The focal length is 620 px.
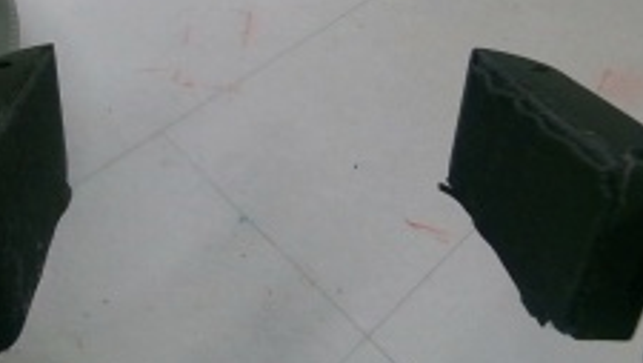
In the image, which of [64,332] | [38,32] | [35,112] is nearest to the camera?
[35,112]

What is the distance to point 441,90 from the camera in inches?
9.39

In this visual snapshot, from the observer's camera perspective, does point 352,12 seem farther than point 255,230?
Yes

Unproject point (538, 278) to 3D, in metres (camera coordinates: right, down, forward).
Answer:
(0.030, 0.014, 0.094)

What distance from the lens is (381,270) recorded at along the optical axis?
7.56 inches

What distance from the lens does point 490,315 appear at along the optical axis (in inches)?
7.50

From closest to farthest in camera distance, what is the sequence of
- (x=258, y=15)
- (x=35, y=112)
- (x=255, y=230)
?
(x=35, y=112), (x=255, y=230), (x=258, y=15)

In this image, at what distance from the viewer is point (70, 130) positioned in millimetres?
197

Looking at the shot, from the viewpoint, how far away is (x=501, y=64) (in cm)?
10.3

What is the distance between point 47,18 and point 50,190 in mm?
153

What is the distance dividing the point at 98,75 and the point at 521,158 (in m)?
0.164

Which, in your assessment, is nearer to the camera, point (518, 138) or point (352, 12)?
point (518, 138)

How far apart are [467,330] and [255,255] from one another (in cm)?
6.3

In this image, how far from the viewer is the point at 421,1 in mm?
266

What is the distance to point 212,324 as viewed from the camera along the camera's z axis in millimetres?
172

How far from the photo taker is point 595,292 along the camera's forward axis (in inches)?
3.38

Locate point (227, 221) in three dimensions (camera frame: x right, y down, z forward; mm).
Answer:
(-29, 12, 190)

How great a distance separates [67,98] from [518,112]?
0.162 m

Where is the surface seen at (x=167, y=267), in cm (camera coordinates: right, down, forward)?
(-4.5, 2.5, 17.8)

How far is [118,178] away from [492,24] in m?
0.165

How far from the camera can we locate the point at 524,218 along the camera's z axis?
95 millimetres

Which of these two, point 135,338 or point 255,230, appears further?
point 255,230

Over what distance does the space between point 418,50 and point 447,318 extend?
0.109 metres
